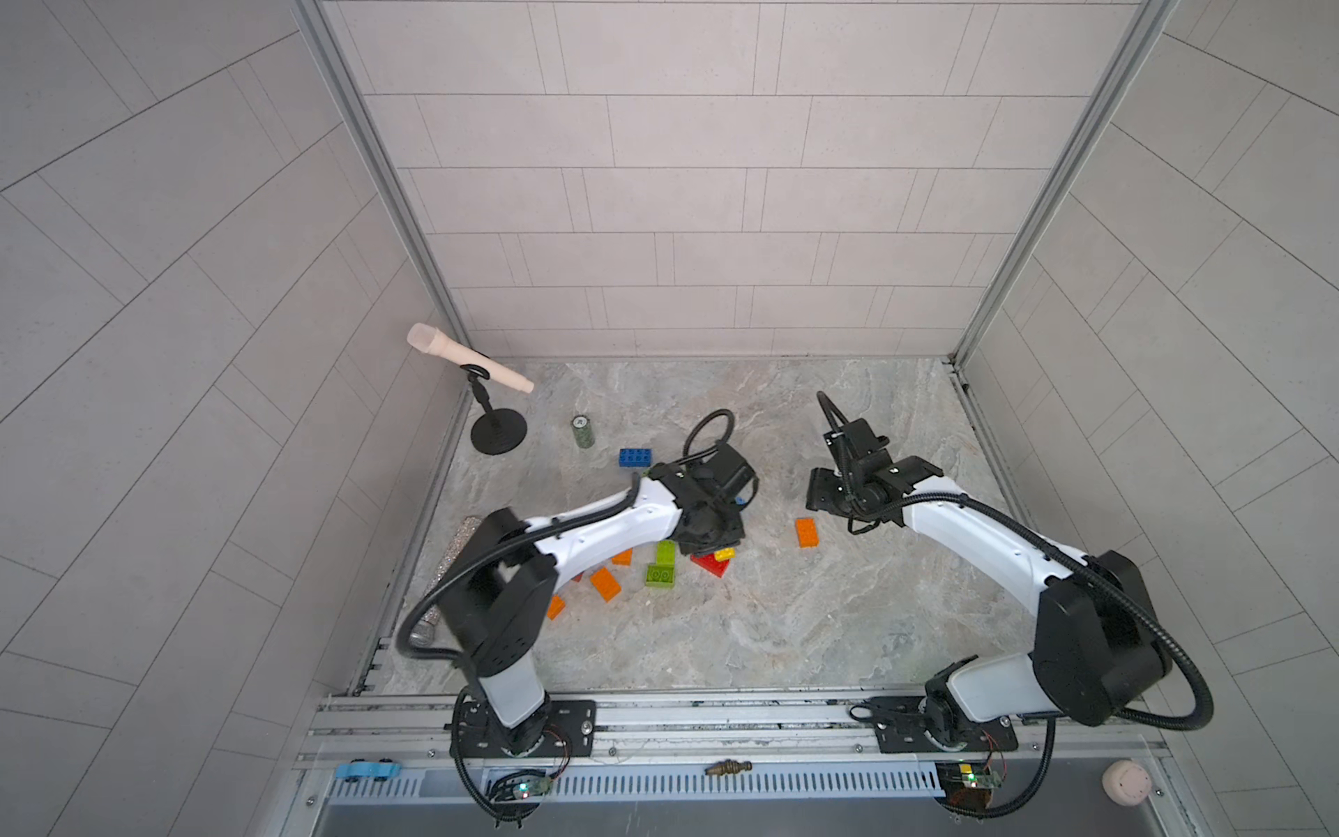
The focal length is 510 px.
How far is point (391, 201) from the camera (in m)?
0.909
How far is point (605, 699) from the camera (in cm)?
76.8
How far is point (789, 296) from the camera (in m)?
1.127
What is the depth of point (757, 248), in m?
1.024
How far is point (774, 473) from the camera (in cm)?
101.3
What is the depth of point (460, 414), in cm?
115.3
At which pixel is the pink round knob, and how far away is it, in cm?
(1123, 781), 67.2 cm
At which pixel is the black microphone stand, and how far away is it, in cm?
(499, 430), 105.9 cm
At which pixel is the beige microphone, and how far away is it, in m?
(425, 335), 0.845 m
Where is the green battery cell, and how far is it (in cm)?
(582, 431), 101.4 cm
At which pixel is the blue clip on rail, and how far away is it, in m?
(354, 767), 0.676 m
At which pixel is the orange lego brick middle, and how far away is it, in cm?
(607, 585), 86.2 cm
